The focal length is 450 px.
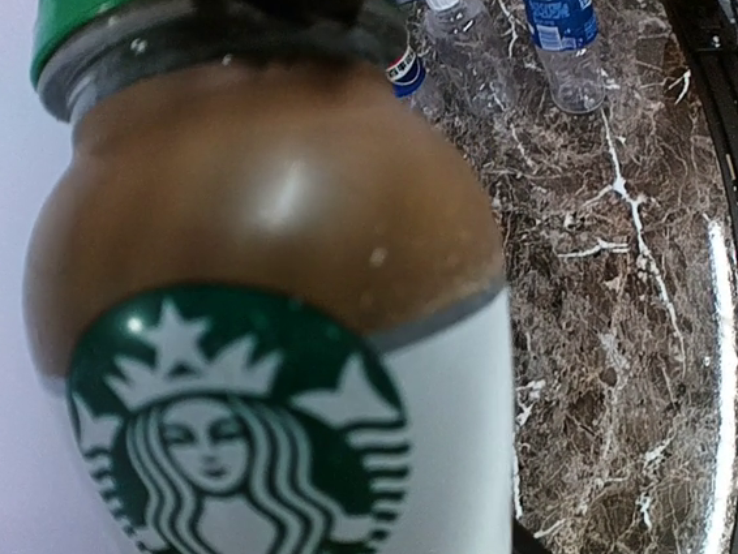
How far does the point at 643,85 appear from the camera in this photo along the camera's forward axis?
0.412 m

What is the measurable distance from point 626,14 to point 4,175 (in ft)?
2.717

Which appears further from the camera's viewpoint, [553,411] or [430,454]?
[553,411]

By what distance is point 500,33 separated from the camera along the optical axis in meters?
0.545

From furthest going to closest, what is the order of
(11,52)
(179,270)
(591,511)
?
(11,52), (591,511), (179,270)

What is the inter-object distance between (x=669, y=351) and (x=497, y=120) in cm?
32.0

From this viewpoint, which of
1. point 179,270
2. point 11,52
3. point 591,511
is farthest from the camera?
point 11,52

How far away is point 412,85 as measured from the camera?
1.574 feet

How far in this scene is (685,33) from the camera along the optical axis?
1.304ft

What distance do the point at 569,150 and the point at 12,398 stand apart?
72.4 cm

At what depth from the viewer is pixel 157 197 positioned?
0.047m

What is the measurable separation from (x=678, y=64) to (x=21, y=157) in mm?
819

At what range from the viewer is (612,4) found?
467 mm

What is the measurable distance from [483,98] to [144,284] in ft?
1.795

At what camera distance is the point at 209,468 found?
47 mm

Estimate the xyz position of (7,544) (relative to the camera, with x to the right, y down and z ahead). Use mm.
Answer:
(-472, 351, 375)

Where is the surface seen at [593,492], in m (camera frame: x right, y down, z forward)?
(0.191, 0.176, 0.312)

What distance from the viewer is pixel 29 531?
40.8cm

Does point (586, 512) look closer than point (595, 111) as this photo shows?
Yes

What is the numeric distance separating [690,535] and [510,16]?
64.9 cm

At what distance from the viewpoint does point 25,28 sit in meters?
0.427

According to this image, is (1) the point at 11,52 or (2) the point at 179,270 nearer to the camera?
(2) the point at 179,270

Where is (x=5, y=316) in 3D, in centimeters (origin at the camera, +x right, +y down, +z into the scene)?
(-45.2, 4.5, 42.8)
